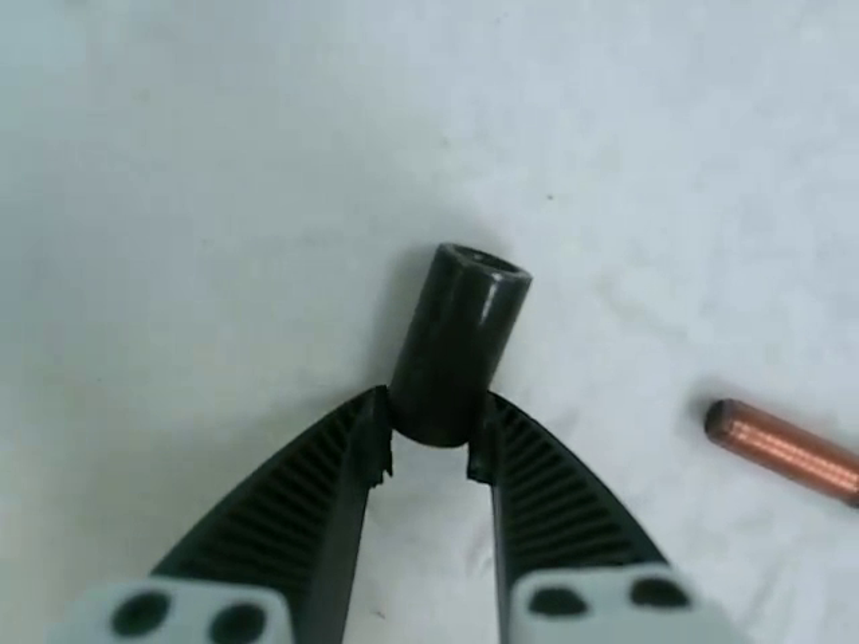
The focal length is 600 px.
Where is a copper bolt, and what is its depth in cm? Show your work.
Location: (785, 452)
Edges: (776, 473), (798, 425)
Span in the image = sqrt((798 - 776)**2 + (473 - 425)**2) = 53 px
Real span ~ 1.1 cm
Depth = focal length * real span / span in the image = 600 * 1.1 / 53 = 12.5 cm
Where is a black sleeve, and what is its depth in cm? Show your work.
Location: (459, 342)
Edges: (408, 331), (498, 364)
Span in the image = sqrt((498 - 408)**2 + (364 - 331)**2) = 96 px
Real span ~ 1.9 cm
Depth = focal length * real span / span in the image = 600 * 1.9 / 96 = 11.9 cm
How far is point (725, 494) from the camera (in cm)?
14.2
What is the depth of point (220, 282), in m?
0.134
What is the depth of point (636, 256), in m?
0.130
